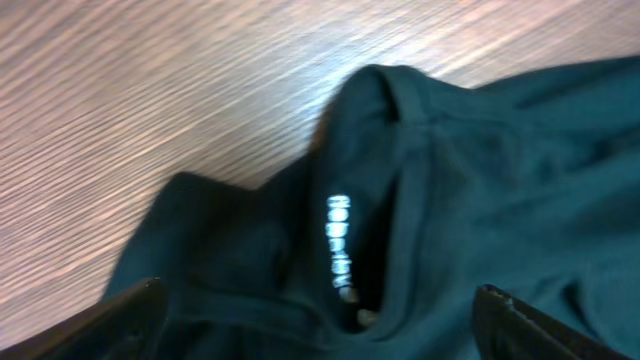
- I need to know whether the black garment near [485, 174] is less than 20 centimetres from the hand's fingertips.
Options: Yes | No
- Yes
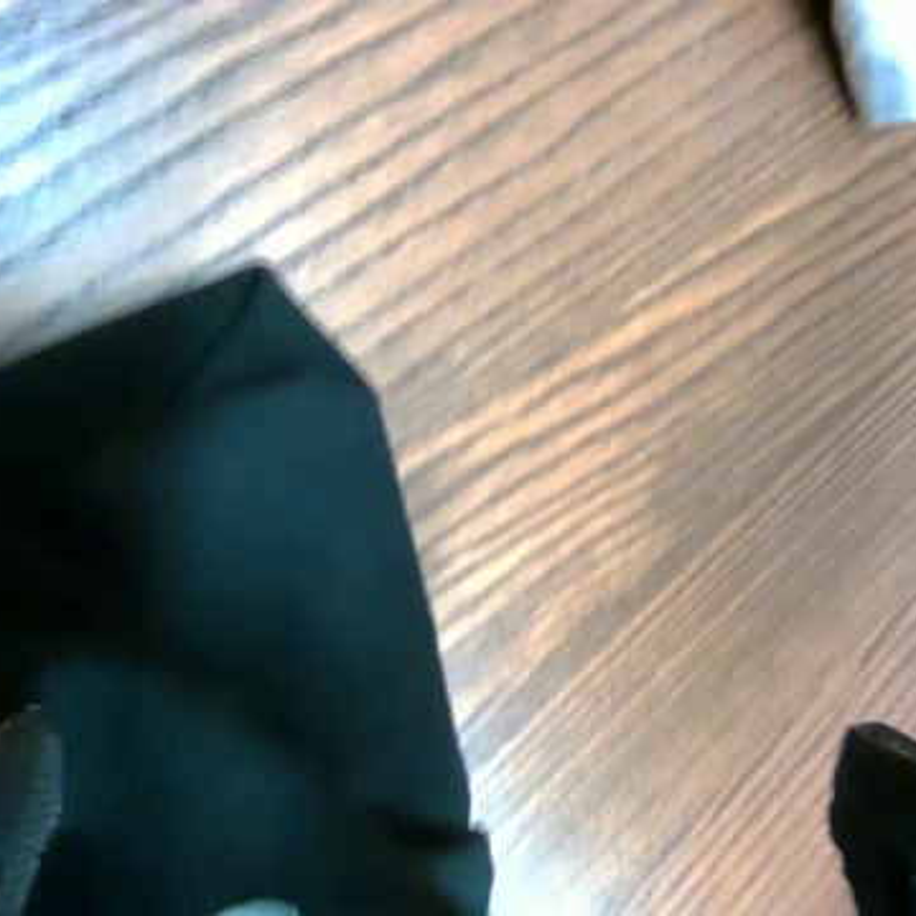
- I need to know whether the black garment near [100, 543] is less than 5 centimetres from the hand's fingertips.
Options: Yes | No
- No
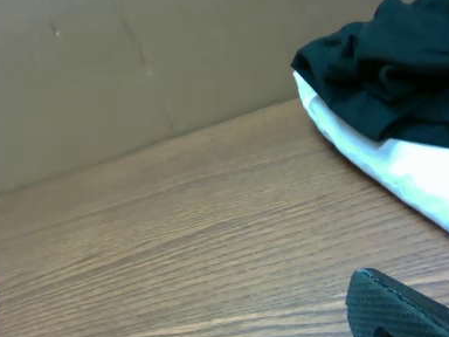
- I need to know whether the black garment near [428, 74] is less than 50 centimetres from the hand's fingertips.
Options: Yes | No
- Yes
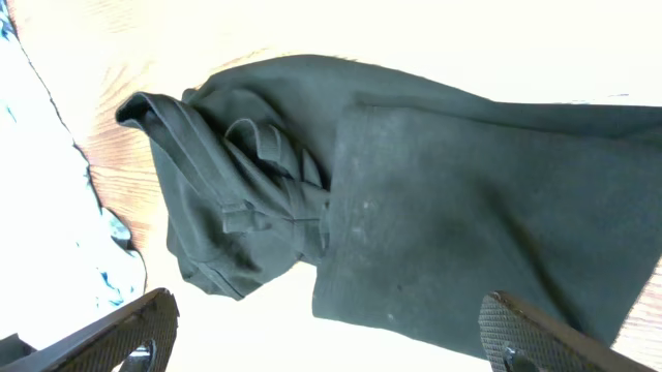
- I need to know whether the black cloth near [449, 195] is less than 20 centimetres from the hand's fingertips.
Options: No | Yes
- Yes
